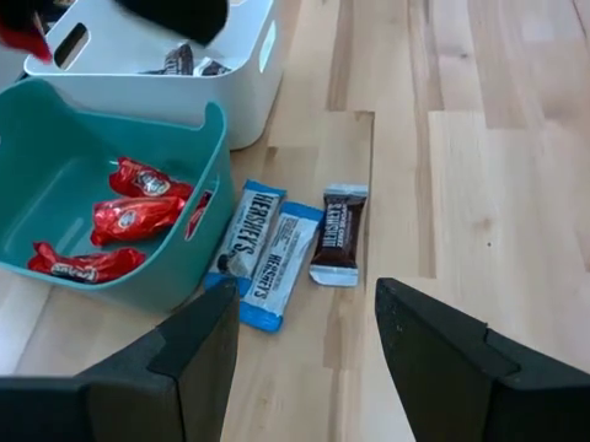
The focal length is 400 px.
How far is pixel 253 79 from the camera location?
0.964ft

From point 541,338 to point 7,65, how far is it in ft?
8.672

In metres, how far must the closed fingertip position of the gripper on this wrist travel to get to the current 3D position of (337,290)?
0.156

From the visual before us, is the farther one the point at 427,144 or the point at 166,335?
the point at 427,144

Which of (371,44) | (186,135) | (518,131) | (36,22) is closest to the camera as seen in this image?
(36,22)

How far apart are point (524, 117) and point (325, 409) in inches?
10.63

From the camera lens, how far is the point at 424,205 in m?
0.290

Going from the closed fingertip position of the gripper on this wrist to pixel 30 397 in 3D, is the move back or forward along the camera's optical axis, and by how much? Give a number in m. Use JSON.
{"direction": "back", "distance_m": 0.076}

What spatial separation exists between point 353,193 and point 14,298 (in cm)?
26.4

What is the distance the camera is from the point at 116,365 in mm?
60

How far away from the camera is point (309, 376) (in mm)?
233

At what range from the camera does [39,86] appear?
30.1cm

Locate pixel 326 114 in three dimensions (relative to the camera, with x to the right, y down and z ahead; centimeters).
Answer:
(2.7, -9.3, 35.2)

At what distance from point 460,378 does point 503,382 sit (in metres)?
0.010

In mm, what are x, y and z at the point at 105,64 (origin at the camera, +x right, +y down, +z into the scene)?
(-191, -158, 390)

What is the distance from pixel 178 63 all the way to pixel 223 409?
35.6cm

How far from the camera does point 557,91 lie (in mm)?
337

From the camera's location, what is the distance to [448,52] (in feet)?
1.244

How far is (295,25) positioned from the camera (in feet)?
1.424

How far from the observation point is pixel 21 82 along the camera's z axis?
0.970ft

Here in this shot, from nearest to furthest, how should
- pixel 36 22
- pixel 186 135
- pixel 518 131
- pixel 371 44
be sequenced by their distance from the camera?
pixel 36 22
pixel 186 135
pixel 518 131
pixel 371 44

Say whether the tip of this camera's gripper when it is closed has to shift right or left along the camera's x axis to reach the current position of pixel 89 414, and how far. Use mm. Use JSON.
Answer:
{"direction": "left", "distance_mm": 23}

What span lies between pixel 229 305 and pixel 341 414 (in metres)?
0.165

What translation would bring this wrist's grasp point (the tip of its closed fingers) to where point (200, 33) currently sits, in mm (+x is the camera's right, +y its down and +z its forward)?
(-48, -108, 74)

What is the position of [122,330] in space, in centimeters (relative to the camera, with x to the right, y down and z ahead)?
(-11.7, 7.4, 26.1)

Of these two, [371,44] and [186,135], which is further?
[371,44]

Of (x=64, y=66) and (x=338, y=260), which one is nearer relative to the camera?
(x=338, y=260)
